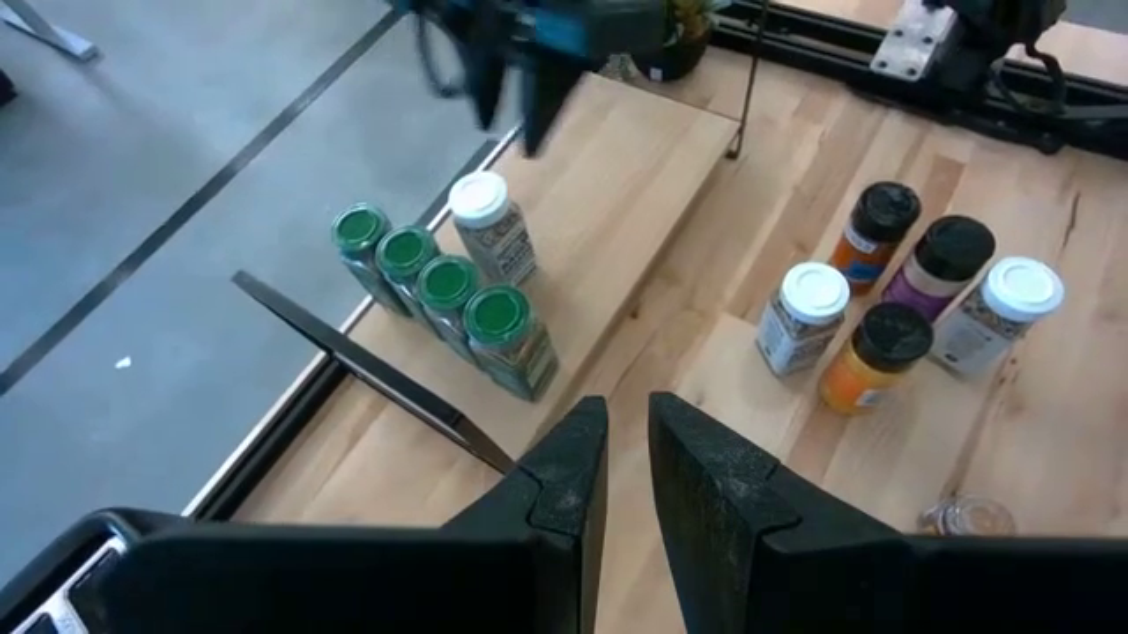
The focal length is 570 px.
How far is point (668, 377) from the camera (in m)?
0.496
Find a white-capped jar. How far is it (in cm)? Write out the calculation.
Location: (490, 228)
Opposite edges: (464, 242), (520, 216)
Size in pixels = √((520 - 464)² + (242 - 216)²) = 62 px
Actual size ≈ 4.6 cm
Distance from the camera = focal length × actual size / size in pixels = 570 × 4.6 / 62 = 42.3 cm
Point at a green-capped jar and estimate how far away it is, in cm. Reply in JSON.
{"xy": [448, 279], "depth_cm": 38.7}
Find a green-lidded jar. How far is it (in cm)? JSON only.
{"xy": [512, 344], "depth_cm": 36.8}
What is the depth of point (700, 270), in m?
0.542
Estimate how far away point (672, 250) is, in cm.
55.6
